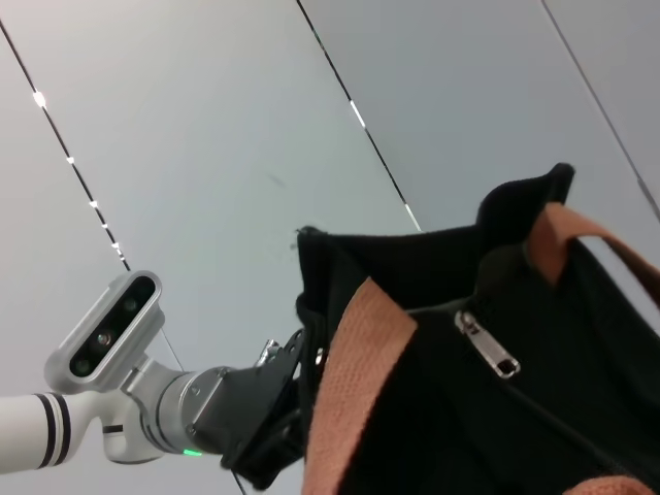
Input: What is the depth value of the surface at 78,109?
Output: Approx. 80.7 centimetres
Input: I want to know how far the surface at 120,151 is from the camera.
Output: Approx. 81.4 centimetres
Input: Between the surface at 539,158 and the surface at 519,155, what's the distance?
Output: Approx. 2.8 centimetres
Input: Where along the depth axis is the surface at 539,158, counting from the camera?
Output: Approx. 68.5 centimetres
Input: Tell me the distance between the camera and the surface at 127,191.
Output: Approx. 80.9 centimetres
